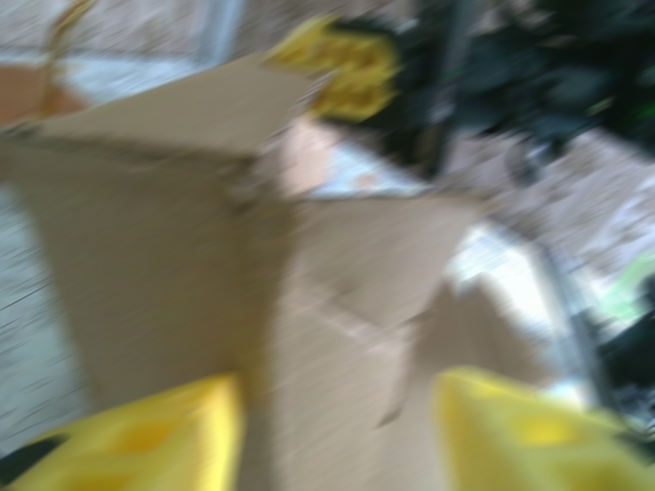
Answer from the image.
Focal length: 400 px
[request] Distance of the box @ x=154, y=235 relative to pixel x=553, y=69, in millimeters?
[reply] 229 millimeters
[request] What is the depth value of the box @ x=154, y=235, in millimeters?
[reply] 82 millimeters
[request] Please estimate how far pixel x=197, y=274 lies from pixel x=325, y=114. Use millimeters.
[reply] 143 millimeters
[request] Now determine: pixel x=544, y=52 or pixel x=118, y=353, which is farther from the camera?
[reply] Pixel x=544, y=52
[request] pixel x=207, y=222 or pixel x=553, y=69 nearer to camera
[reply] Pixel x=207, y=222
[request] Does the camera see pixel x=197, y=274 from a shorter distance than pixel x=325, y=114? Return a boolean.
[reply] True
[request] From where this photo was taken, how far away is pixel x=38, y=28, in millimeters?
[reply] 465 millimeters
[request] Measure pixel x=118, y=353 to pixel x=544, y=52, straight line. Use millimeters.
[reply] 249 millimeters
